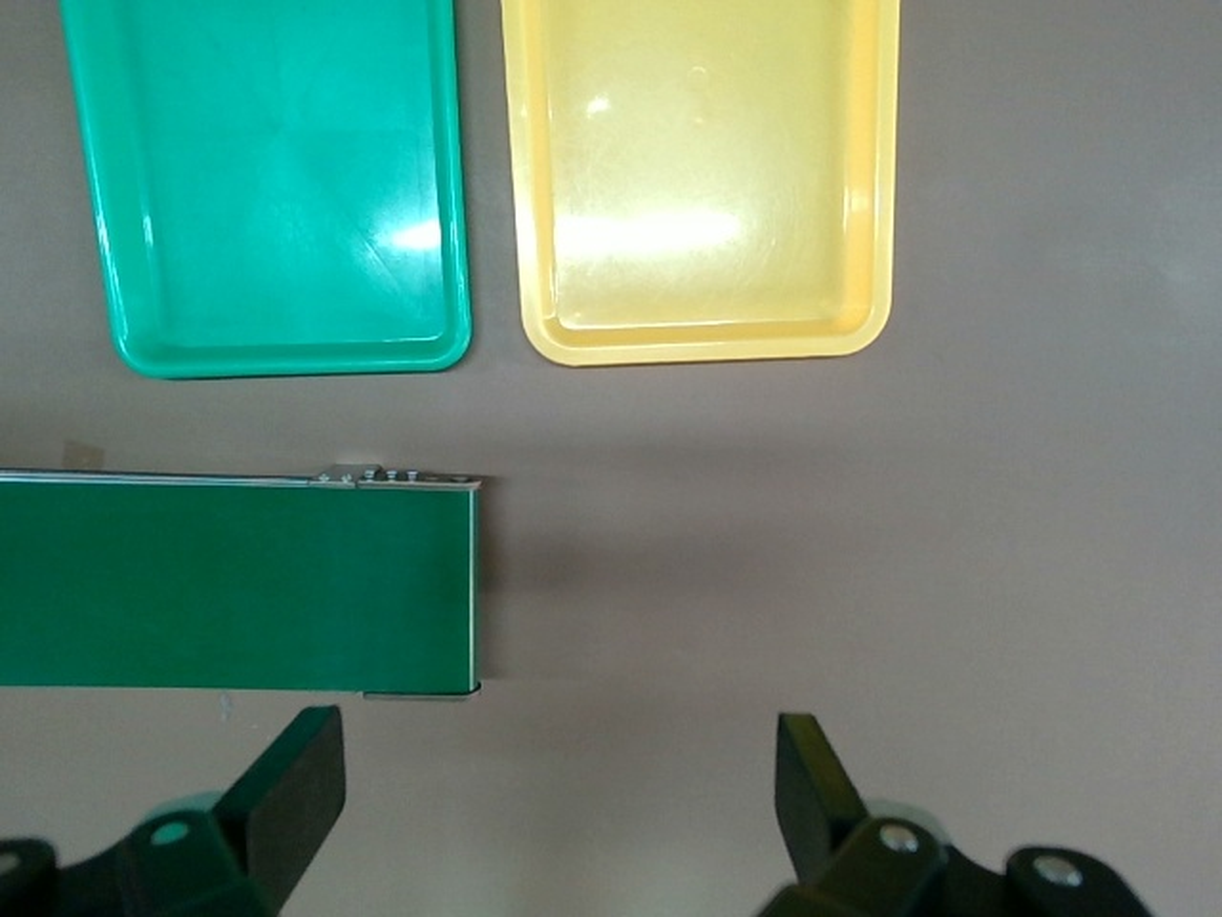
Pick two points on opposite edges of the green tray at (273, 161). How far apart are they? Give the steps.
Physical size ≈ 24.9 cm
Edges: (92, 190), (460, 179)
Size in the image = √((460 - 92)² + (190 - 179)²) = 368 px
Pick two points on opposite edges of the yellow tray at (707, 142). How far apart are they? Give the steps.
Physical size ≈ 26.5 cm
Edges: (514, 182), (892, 182)
Size in the image = 892 - 514 = 378 px
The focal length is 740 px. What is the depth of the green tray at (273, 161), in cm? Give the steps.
Depth = focal length · physical size / size in the image = 740 · 24.9 / 368 = 50.1 cm
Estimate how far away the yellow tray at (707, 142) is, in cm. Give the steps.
Depth = focal length · physical size / size in the image = 740 · 26.5 / 378 = 51.9 cm
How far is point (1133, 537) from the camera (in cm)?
59.3
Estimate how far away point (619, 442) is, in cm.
56.5
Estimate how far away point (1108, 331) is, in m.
0.56
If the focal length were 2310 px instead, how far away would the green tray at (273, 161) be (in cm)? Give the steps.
Depth = focal length · physical size / size in the image = 2310 · 24.9 / 368 = 156.3 cm
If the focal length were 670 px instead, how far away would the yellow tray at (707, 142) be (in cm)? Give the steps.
Depth = focal length · physical size / size in the image = 670 · 26.5 / 378 = 47.0 cm
